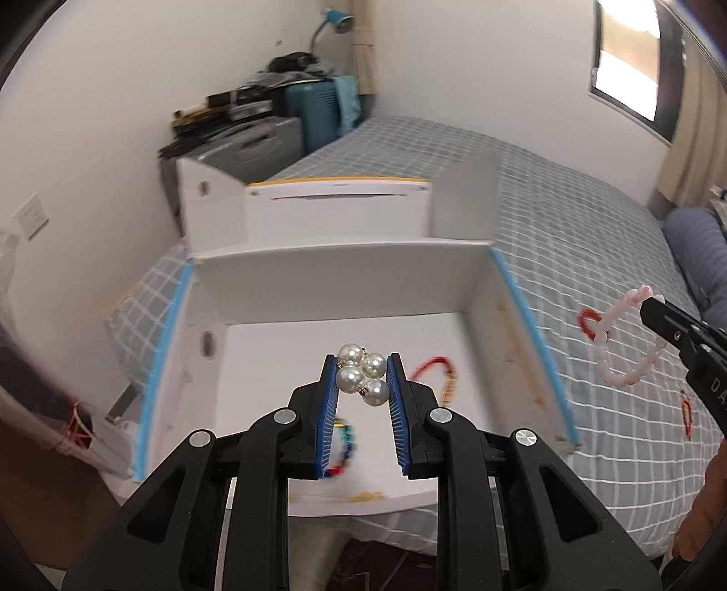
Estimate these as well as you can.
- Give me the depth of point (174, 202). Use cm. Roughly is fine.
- Roughly 69 cm from the viewpoint.
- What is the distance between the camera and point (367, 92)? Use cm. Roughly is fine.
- Close to 96 cm.
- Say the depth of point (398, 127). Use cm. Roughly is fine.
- 101 cm or so.
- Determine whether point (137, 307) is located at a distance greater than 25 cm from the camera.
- yes
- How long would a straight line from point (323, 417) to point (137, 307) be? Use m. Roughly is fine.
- Looks like 0.46 m.
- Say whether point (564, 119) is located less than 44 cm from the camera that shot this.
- no
